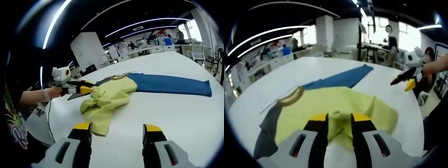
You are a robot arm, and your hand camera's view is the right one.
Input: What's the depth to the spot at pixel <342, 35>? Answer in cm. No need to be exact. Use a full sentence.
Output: Seen from the camera, the spot at pixel <342, 35> lies at a depth of 388 centimeters.
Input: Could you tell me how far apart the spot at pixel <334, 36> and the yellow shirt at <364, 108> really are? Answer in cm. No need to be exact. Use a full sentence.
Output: The straight-line distance between the spot at pixel <334, 36> and the yellow shirt at <364, 108> is 493 centimeters.
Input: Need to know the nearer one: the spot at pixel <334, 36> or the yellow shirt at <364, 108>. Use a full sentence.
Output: Between the spot at pixel <334, 36> and the yellow shirt at <364, 108>, the one closer to the camera is the yellow shirt at <364, 108>.
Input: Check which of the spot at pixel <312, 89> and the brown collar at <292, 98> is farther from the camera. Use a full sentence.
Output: Between the spot at pixel <312, 89> and the brown collar at <292, 98>, the one lying at greater depth is the spot at pixel <312, 89>.
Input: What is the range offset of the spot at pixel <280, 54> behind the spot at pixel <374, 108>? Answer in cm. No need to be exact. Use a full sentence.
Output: Compared with the spot at pixel <374, 108>, the spot at pixel <280, 54> is farther from the lens by 161 centimeters.
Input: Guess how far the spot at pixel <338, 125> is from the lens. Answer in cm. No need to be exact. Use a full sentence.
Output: Along the camera's viewing axis, the spot at pixel <338, 125> is 15 centimeters out.
